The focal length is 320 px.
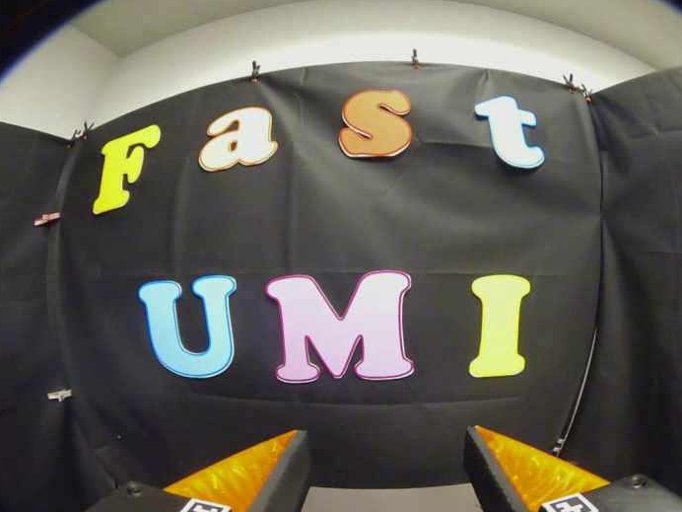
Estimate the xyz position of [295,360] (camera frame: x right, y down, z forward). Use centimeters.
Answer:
(-7.2, 17.4, 44.4)

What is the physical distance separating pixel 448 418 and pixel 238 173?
561 millimetres

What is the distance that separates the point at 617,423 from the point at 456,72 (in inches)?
31.53

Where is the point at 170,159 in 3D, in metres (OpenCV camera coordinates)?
(-0.316, -0.209, 0.491)

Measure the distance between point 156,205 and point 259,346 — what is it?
13.25 inches

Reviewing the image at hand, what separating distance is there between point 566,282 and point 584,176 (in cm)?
23.3

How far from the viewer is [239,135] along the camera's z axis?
488mm

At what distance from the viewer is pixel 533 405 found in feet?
1.325

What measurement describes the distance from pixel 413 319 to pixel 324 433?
0.256 metres

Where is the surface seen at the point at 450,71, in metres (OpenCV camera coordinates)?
(0.175, -0.393, 0.453)

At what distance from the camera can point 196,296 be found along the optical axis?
0.474 m

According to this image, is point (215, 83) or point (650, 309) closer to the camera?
point (650, 309)

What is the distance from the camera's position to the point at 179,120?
0.495m

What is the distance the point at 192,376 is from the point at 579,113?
909mm

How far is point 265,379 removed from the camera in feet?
1.468

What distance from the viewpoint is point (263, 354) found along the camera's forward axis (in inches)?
17.78

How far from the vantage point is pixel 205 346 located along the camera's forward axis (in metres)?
0.468

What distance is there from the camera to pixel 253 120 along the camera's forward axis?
19.22 inches

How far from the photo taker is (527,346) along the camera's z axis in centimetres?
41.8
